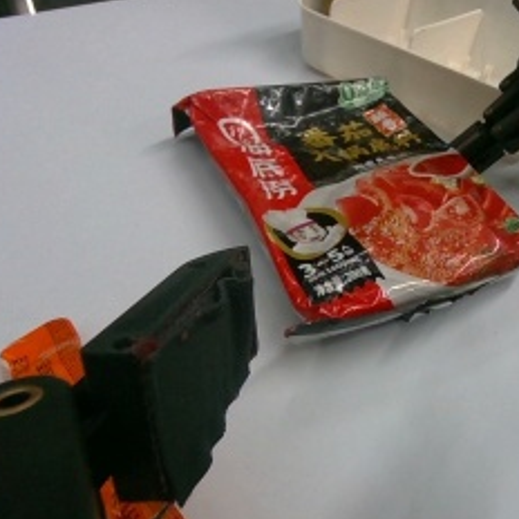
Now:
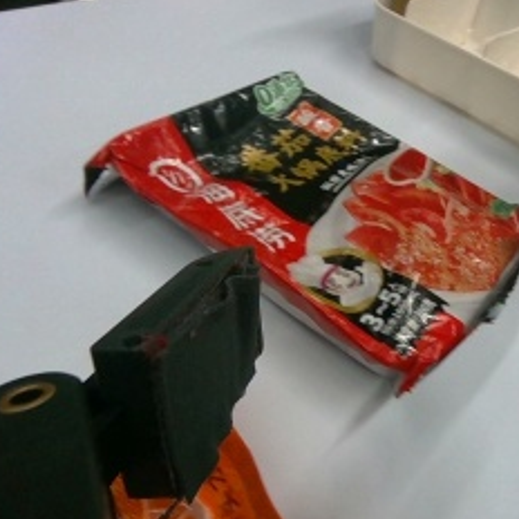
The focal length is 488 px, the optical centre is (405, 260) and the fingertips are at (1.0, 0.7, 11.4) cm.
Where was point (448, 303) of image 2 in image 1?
[384, 277]
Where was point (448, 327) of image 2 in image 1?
[372, 297]
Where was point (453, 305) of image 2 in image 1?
[388, 280]
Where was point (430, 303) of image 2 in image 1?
[366, 270]
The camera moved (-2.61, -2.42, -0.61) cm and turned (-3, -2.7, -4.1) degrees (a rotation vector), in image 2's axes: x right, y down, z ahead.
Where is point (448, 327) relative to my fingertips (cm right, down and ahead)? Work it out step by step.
Same point in image 1: (372, 297)
Lens distortion: small
With the camera's turn undone = (372, 297) rotated by (3, 2.7, 4.1) degrees = (393, 270)
Disparity in y = 270 - 327 = -57 px
Pixels from centre = 270 - 260 = 10 px
Depth = (focal length × move down - pixels from centre × move ahead) / disparity = (488 × (-2.42) - 10 × (-0.61)) / (-57) = (-1180.96 - (-6.1)) / (-57) = -1174.86 / (-57) = 20.6 cm
Right of the camera = (x - centre x) × depth / focal length = (448 - 405) × 20.6 / 488 = 1.8 cm
Down from the camera = (y - centre y) × depth / focal length = (327 - 260) × 20.6 / 488 = 2.8 cm
From the fingertips = (right, down, depth) - fingertips = (1.8, 2.8, 20.6) - (1.0, 0.7, 11.4) = (0.8, 2.1, 9.2) cm
Would the fingertips close on that exact spot? no
